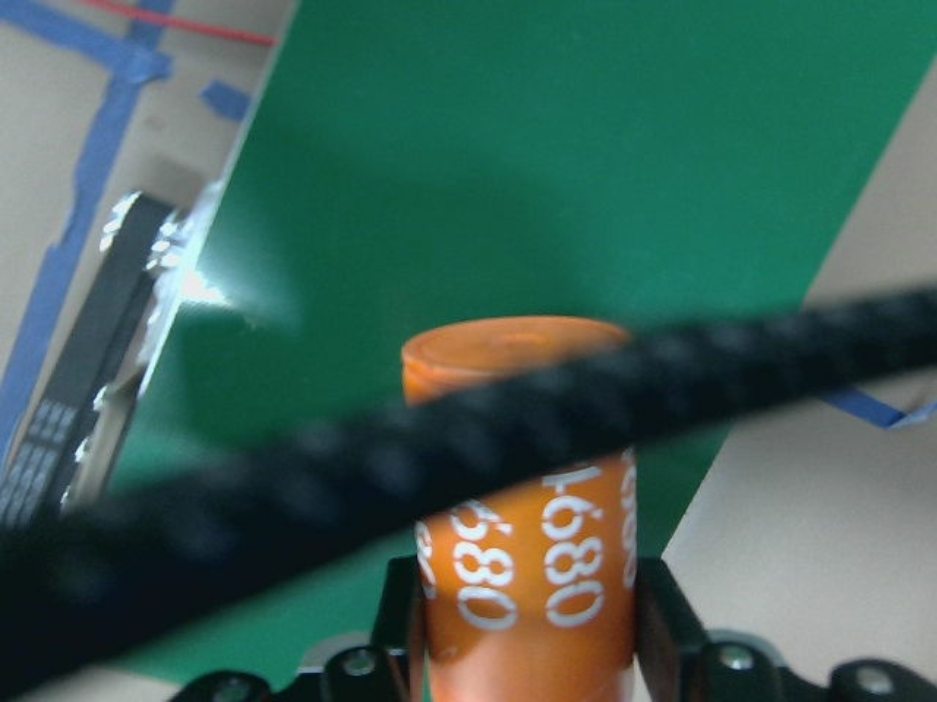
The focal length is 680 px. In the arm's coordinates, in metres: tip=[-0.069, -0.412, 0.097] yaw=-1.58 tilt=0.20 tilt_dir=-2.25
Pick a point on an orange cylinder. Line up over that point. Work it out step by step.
Orange cylinder: pixel (529, 566)
Where the gripper would land: (525, 596)
Error right in the image ≈ -0.006 m
Error up in the image ≈ 0.027 m
Image right, in the arm's axes = (cos(yaw), sin(yaw)) = (cos(-1.58), sin(-1.58)) = (-0.009, -1.000)
Image up, in the arm's axes = (-sin(yaw), cos(yaw)) = (1.000, -0.009)
Move = error right × image right + error up × image up = -0.006 × (-0.009, -1.000) + 0.027 × (1.000, -0.009) = (0.027, 0.006) m
Goal = tip + move = (-0.069, -0.412) + (0.027, 0.006) = (-0.042, -0.406) m
Length of the move = √(0.027² + 0.006²) = 0.028 m
Lined up before the move (within 0.02 m)? 0.028 ≥ 0.02, so no
